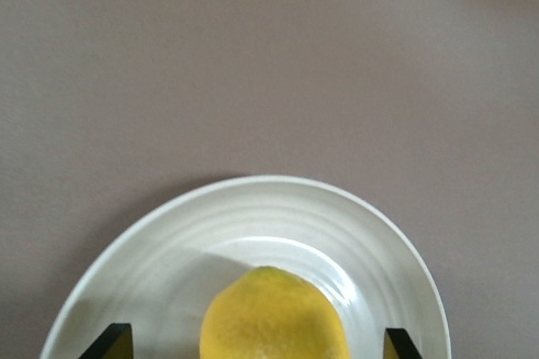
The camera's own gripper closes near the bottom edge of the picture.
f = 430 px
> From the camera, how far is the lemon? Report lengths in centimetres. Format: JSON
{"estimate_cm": 15}
